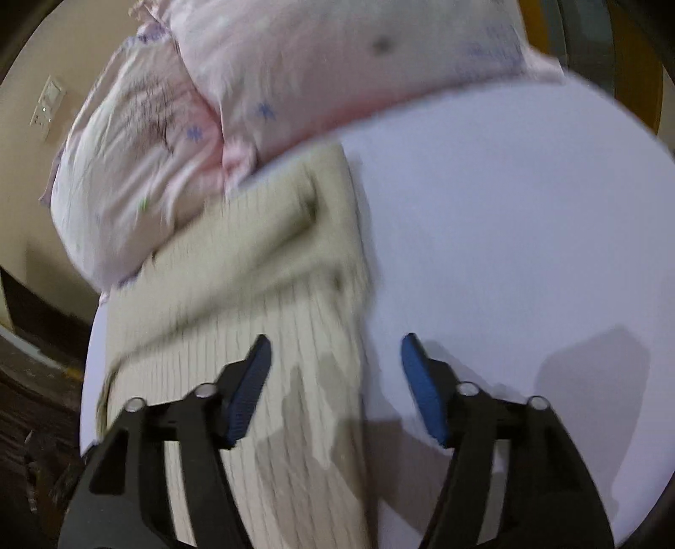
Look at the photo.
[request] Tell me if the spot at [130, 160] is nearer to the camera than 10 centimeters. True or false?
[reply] false
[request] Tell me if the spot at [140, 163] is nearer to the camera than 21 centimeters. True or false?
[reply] false
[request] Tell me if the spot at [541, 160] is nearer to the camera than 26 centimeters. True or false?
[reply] true
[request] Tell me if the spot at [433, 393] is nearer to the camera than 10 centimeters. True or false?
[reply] true
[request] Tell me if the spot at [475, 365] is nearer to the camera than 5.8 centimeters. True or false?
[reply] false
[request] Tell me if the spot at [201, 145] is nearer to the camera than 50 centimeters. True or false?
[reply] true
